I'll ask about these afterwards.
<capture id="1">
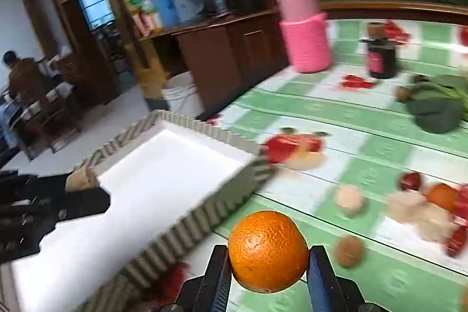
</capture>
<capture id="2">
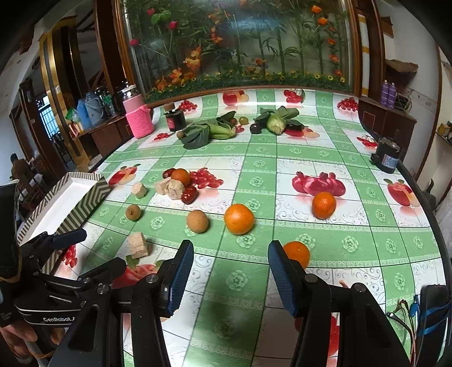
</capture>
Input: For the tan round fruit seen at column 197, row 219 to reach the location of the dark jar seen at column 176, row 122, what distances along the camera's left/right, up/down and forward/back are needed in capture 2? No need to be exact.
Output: Left 12cm, up 26cm and forward 28cm
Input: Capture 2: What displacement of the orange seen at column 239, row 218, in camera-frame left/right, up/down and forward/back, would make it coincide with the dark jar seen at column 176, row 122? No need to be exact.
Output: Left 17cm, up 25cm and forward 29cm
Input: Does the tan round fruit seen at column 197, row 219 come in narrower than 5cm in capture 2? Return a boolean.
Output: True
